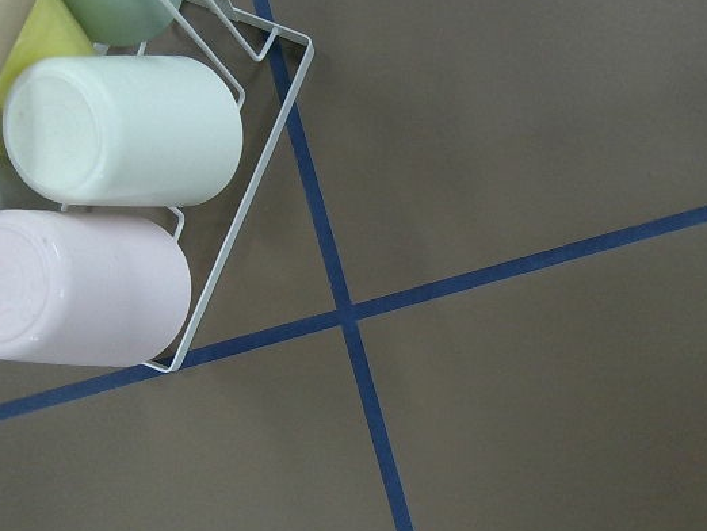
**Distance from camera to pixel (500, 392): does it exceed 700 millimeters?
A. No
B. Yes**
A. No

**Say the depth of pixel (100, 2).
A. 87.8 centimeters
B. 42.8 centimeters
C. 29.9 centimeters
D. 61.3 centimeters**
C. 29.9 centimeters

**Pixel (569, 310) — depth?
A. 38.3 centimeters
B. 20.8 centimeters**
A. 38.3 centimeters

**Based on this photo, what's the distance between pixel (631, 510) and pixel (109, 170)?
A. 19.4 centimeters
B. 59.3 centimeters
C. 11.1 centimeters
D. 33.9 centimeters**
D. 33.9 centimeters

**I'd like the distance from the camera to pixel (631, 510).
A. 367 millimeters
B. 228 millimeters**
A. 367 millimeters

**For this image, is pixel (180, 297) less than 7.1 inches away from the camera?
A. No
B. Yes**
A. No

